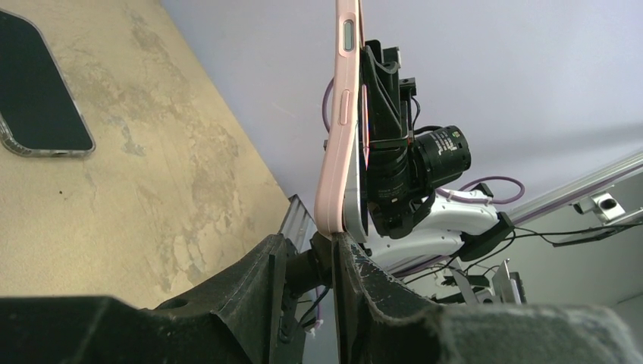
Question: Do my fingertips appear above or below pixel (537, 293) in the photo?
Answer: Above.

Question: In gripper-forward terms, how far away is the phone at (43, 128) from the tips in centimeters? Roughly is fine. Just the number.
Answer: 15

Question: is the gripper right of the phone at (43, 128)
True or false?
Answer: True.

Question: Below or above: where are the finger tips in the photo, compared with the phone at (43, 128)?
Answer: Below.

